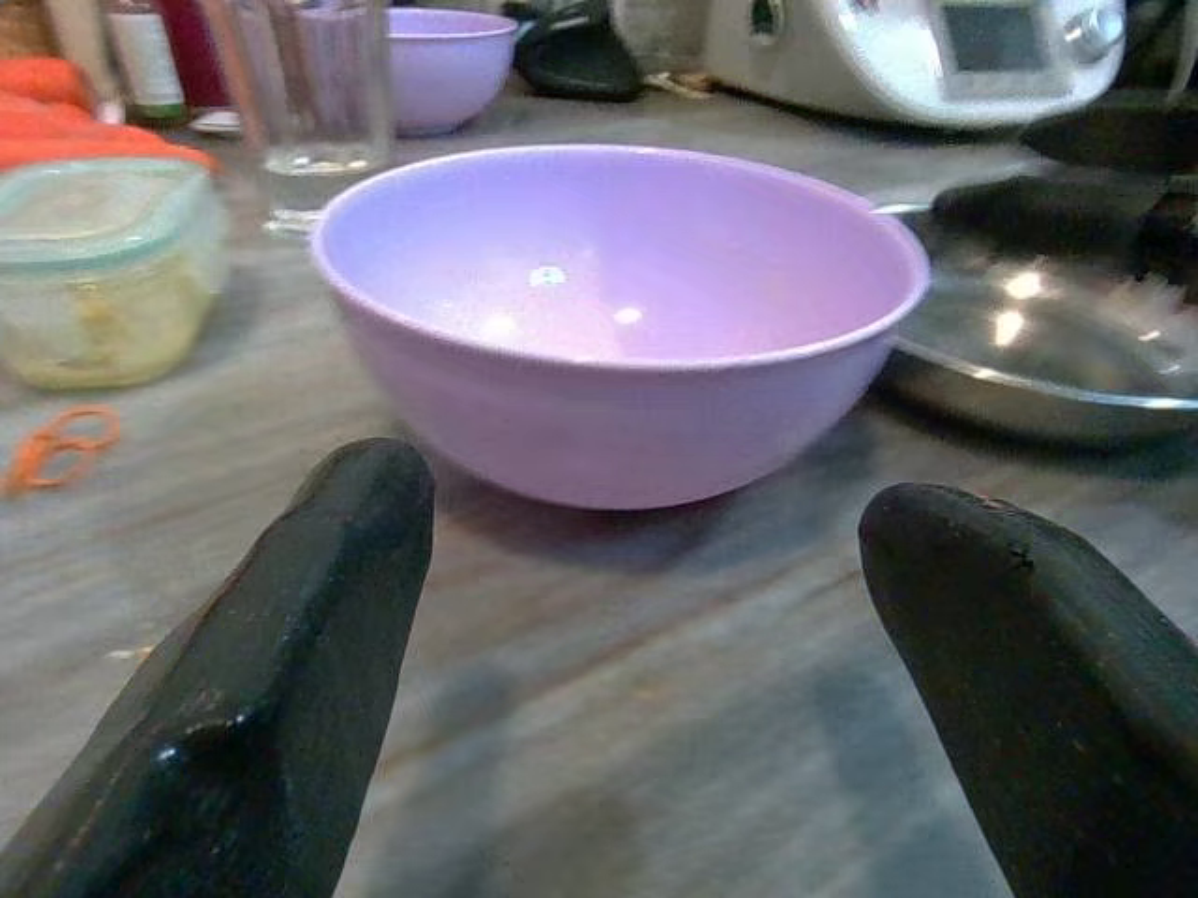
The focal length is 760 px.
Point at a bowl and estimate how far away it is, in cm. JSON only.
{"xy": [601, 326], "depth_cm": 23.9}
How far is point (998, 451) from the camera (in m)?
0.220
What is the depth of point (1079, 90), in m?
0.565
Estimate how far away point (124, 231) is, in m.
0.218
